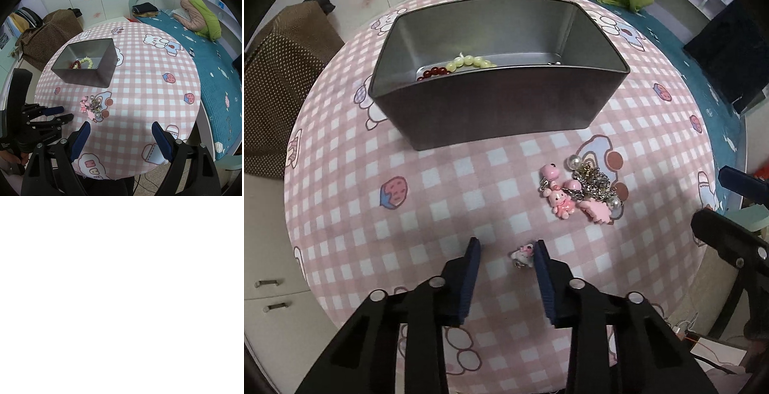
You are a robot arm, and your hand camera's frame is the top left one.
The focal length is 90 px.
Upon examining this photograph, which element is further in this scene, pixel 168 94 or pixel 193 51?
pixel 193 51

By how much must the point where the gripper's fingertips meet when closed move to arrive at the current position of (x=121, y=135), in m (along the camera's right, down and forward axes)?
(0.000, 0.033, 0.034)

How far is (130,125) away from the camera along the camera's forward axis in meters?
0.167

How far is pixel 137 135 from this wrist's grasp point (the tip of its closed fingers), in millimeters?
52

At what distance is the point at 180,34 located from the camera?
2.124 ft

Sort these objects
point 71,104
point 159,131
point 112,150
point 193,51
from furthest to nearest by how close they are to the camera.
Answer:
point 193,51, point 71,104, point 112,150, point 159,131

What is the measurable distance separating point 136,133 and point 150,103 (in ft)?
0.209

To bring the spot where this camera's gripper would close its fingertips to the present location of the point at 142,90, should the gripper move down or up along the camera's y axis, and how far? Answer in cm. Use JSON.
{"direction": "up", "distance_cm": 5.2}

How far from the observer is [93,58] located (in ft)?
0.810

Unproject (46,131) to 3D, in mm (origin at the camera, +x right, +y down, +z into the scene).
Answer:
(-107, 47, 95)

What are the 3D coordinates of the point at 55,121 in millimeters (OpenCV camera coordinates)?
(-109, 40, 125)

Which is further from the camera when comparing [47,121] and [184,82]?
[184,82]

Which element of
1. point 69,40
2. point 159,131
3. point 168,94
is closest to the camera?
point 159,131

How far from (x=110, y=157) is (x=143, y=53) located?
259mm

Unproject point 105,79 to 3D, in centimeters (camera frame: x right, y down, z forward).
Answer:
(-3.1, -3.7, 18.0)

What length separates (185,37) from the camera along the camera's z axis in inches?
24.53

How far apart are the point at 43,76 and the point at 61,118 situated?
0.267 metres

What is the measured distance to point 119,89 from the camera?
198 mm

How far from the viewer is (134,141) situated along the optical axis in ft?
0.510

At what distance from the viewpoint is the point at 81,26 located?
3.262ft

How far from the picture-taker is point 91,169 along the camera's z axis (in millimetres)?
141

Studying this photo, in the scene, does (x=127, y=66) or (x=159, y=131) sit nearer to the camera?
(x=159, y=131)

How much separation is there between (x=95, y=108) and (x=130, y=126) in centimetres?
8.1

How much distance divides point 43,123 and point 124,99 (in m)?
0.158

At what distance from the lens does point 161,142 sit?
8.2cm

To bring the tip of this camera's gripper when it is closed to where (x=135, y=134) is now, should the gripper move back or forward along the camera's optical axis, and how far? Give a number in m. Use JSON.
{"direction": "forward", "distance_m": 0.031}

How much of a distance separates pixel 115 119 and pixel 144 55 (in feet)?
0.584
